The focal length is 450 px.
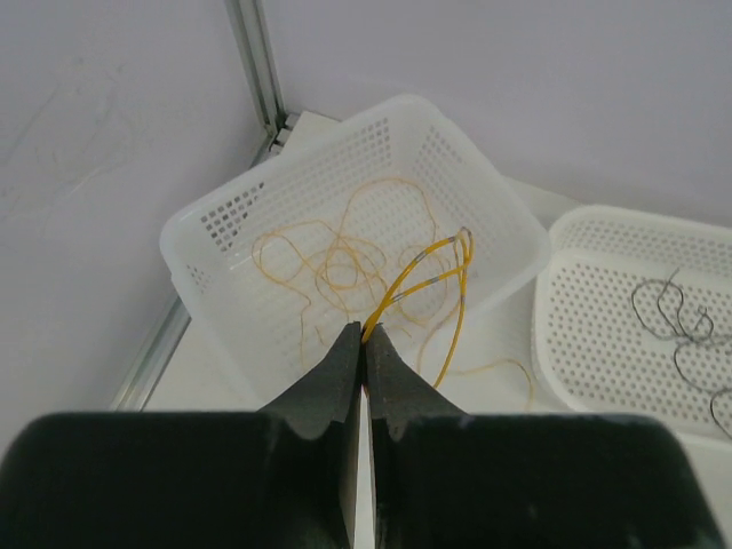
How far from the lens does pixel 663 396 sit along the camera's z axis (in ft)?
1.69

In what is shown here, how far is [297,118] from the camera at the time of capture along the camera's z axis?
2.161ft

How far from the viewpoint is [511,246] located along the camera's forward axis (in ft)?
1.65

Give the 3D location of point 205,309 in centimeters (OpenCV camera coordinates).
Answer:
(-16.1, 2.7, 44.2)

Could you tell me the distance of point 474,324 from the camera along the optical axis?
1.780 ft

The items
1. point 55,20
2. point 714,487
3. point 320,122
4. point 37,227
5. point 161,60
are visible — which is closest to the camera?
point 55,20

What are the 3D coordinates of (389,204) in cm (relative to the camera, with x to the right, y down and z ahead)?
(2.8, -10.2, 59.2)

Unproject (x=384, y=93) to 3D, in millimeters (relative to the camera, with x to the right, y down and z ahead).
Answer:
(21, -236, 560)

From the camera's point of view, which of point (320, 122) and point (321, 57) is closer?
point (321, 57)

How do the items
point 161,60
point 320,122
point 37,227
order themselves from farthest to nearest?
point 320,122 → point 161,60 → point 37,227

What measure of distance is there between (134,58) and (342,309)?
324 millimetres

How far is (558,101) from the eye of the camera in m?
0.47

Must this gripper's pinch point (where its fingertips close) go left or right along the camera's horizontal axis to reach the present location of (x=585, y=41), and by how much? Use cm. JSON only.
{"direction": "right", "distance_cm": 20.0}

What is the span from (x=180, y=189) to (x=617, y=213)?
1.664 ft

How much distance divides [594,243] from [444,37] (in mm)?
301

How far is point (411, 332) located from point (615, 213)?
270 millimetres

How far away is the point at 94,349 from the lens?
47.8cm

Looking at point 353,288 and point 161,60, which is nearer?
point 161,60

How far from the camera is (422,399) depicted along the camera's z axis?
8.3 cm

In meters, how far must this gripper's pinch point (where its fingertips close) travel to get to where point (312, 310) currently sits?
0.39

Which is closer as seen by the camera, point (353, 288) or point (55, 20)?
point (55, 20)

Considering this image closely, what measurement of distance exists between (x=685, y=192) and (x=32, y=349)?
0.70 m

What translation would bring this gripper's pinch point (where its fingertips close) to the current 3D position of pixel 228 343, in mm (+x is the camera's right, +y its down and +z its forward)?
(-134, 43, 284)

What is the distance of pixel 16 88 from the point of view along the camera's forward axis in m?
0.30

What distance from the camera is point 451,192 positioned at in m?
0.56

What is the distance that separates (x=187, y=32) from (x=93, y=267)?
0.25 meters

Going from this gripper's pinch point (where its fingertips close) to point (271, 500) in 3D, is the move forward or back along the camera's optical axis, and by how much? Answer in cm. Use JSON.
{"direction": "back", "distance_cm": 11.7}
